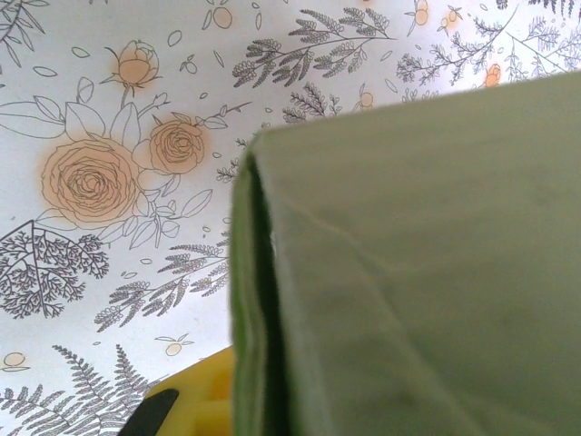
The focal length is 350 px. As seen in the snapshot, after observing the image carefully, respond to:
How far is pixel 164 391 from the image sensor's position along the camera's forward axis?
0.06 metres

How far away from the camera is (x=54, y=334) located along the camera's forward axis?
0.17 meters

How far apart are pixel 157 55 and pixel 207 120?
0.04 meters

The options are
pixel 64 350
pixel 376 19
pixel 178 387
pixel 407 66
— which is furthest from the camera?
pixel 407 66

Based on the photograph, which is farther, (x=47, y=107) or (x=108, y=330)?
(x=108, y=330)

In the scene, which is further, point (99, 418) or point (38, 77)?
point (99, 418)

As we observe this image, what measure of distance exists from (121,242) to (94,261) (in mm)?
15

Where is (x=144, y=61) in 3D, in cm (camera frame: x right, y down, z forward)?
(-6.7, -7.0, 15.7)

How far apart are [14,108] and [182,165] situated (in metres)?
0.07

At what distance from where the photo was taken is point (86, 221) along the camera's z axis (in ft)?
0.54

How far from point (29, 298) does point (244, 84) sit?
0.14m

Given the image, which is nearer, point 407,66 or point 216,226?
point 216,226

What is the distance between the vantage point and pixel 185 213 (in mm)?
185

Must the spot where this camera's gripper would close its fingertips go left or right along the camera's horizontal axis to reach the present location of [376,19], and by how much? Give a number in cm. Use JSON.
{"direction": "right", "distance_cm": 4.8}

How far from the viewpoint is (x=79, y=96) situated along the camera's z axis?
0.15m

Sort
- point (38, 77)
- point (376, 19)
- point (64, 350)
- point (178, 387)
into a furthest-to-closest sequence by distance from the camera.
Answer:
point (376, 19)
point (64, 350)
point (38, 77)
point (178, 387)

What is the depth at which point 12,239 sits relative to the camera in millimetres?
151

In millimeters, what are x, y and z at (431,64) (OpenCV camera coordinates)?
(95, -106, 242)

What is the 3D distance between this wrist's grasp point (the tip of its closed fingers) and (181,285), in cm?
12.0

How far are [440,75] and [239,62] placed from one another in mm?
151

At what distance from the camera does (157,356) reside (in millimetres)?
200

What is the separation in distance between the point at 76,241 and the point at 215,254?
69 mm

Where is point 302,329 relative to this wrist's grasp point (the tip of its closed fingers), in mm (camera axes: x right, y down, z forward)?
(1, -5, -1)

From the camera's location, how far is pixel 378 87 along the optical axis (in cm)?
22.5

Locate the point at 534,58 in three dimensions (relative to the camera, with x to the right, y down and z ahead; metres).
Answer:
(0.205, -0.136, 0.297)

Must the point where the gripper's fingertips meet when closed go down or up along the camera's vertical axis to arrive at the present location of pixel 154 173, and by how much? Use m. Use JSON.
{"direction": "up", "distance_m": 0.056}

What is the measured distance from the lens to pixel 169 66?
0.534 ft
